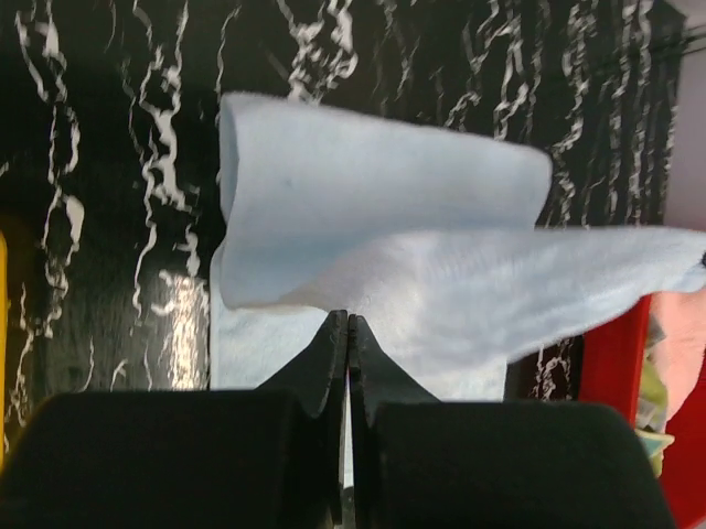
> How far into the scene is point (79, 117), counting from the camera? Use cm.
around 25.4 centimetres
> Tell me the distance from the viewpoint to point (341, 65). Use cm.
around 34.0 centimetres
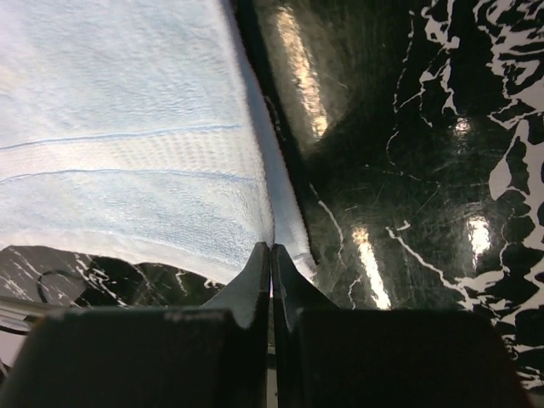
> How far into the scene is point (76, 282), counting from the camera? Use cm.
around 35.8 centimetres
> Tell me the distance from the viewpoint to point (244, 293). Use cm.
around 8.9 centimetres
